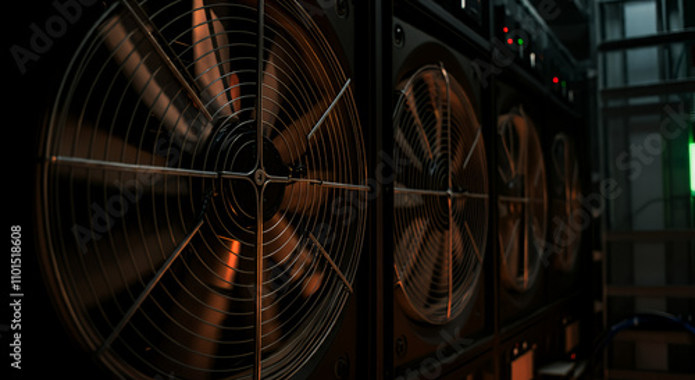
Seen from the camera, the smaller cooling fan @ [438, 196] lies at a depth of 198 centimetres.
The real-world distance between the smaller cooling fan @ [438, 196] and the fan center cap @ [259, 178] is approximately 66 centimetres.
From the metal fan frame @ [444, 195] to pixel [36, 313] it is 101 centimetres.
The 3D distance between pixel [21, 173] and the fan blade @ [207, 308] comes to 37 centimetres.
